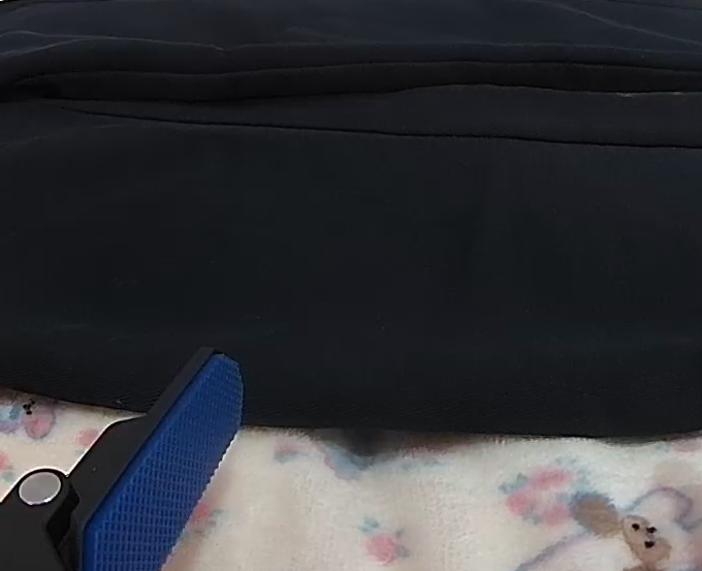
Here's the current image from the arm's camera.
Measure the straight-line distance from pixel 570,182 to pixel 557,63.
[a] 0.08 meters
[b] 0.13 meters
[a]
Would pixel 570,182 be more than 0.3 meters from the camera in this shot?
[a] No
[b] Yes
[a]
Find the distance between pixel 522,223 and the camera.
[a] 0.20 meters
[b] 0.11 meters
[a]
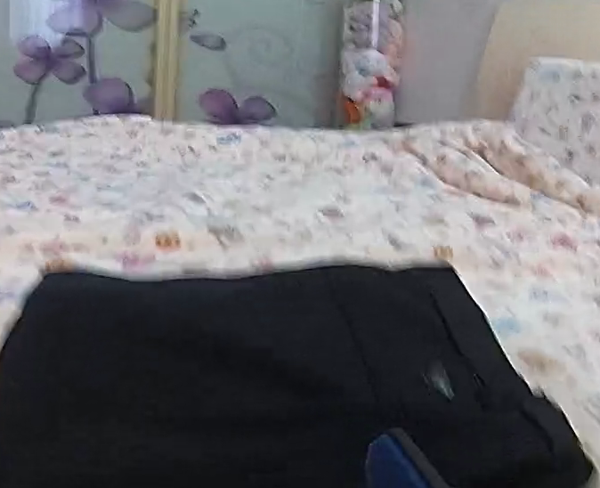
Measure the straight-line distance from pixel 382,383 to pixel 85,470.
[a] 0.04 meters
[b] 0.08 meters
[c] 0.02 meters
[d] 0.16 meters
[d]
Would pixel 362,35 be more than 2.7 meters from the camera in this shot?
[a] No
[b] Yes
[a]
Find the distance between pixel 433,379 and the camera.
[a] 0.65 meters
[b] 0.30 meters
[b]
